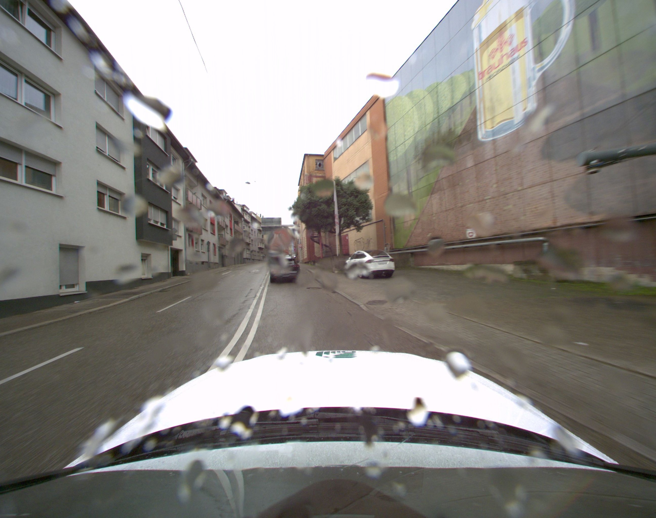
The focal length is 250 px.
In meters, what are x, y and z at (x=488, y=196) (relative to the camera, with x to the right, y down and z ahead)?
(9.51, -3.67, 14.95)

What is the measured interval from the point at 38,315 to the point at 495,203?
21387mm

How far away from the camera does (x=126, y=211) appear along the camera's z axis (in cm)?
1401

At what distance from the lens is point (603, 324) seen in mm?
5100

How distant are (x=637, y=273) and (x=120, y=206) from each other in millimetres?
24459

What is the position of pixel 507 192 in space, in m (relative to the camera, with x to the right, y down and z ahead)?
(9.94, -3.67, 13.95)

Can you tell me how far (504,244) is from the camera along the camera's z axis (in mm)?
13593

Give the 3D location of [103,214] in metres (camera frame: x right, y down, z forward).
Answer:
(-11.30, -2.12, 12.12)

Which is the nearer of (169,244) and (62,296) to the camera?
(62,296)

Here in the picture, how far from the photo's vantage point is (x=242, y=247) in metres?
56.4

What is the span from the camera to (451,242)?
1715 cm

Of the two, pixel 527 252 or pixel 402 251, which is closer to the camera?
pixel 527 252

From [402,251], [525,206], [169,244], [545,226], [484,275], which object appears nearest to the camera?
[545,226]

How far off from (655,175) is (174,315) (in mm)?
17580

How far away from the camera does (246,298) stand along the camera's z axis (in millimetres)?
9771

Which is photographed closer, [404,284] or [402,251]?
[404,284]

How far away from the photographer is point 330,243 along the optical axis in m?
36.2

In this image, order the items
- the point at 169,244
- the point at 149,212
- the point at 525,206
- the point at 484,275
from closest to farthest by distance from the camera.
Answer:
the point at 525,206 → the point at 484,275 → the point at 149,212 → the point at 169,244

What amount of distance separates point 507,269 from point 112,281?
2124cm

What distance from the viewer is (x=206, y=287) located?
47.5ft

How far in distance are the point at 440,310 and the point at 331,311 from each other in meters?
3.05

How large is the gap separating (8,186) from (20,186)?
68 cm

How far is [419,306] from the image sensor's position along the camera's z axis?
7.46 m
